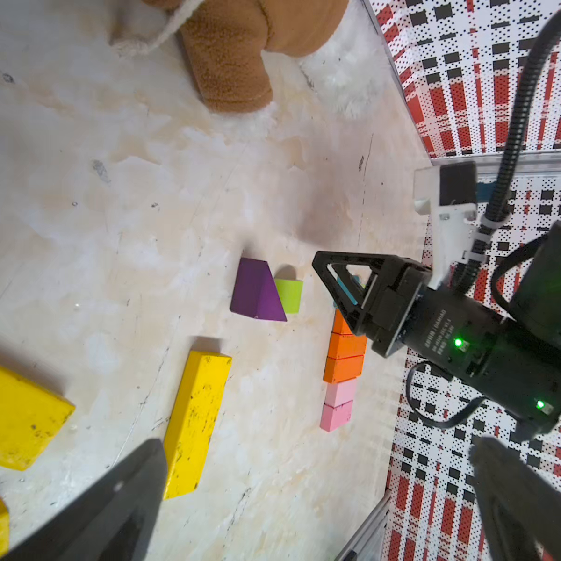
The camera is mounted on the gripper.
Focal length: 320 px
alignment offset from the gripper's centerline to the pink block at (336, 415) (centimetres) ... right 2.4, down 24.5
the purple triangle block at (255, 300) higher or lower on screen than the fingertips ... higher
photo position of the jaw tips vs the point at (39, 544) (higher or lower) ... higher
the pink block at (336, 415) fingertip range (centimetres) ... 33.4
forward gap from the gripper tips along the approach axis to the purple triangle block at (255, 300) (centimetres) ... 14.5
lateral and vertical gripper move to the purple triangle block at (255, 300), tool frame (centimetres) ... left 4.7, down 3.5
